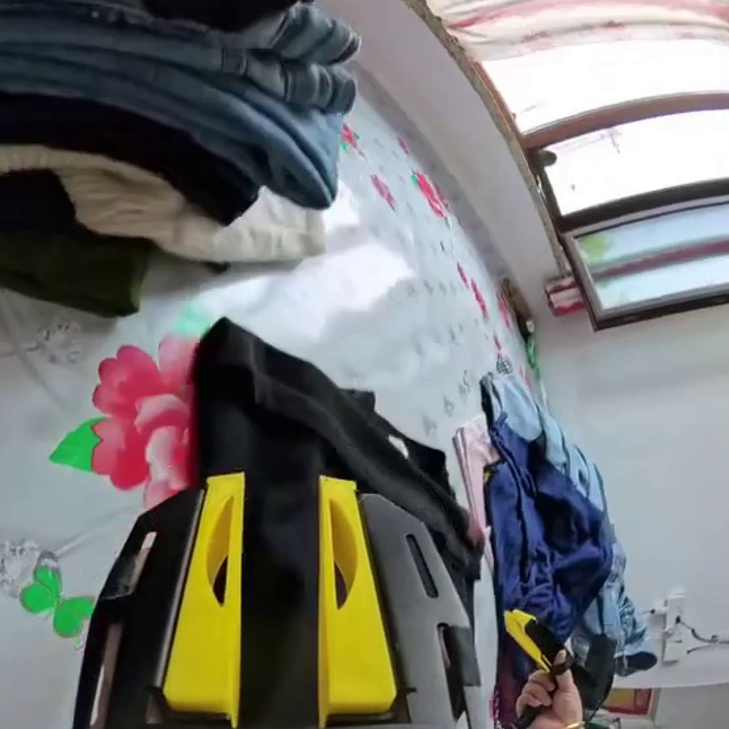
Depth of the point at (x=5, y=547) from the viewer? Reply in plain English. Answer: Somewhere near 125 mm.
Give me the difference in range between the point at (x=367, y=233) and the point at (x=357, y=385), the first being farther. Reply in plain English. Answer: 245 mm behind.
Which is farther away in this picture, the point at (x=5, y=375) or the point at (x=493, y=229)? Reply in plain English. Answer: The point at (x=493, y=229), by depth.
